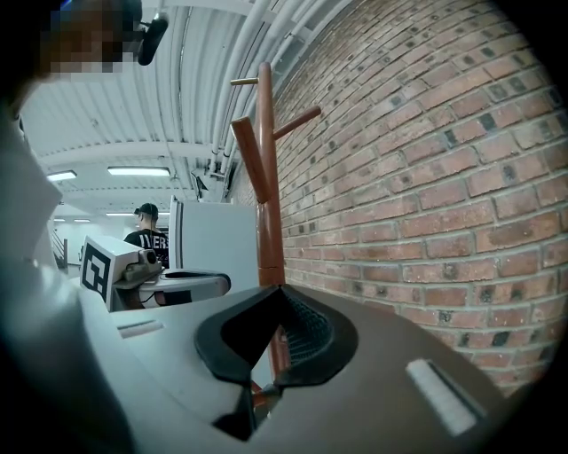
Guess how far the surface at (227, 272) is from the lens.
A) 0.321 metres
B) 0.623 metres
B
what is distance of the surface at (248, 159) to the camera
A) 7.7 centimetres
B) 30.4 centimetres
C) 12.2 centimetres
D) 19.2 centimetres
C
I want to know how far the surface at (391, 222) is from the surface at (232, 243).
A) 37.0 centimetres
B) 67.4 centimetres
B
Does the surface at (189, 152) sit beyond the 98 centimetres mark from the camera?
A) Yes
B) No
A
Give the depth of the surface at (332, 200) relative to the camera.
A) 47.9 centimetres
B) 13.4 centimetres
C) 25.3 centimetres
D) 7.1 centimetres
A
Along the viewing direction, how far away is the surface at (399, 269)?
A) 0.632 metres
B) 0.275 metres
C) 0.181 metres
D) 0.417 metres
B
